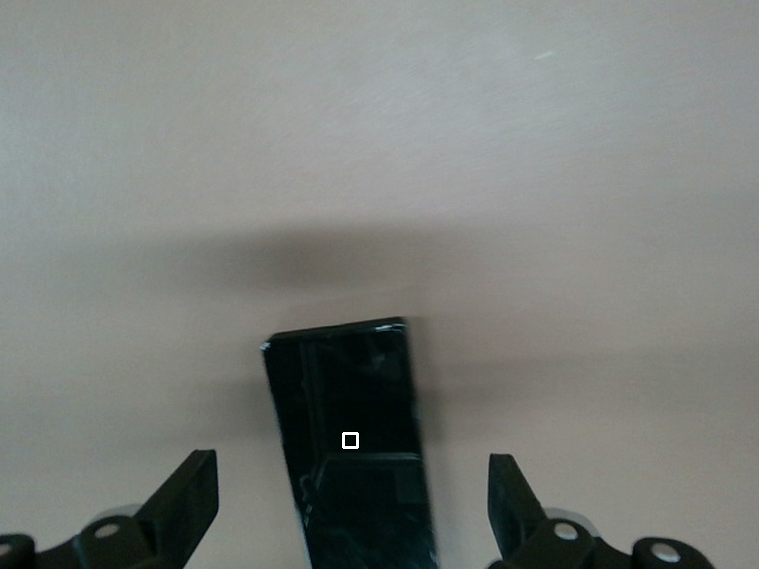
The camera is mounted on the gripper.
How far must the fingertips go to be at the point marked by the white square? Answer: About 6cm.
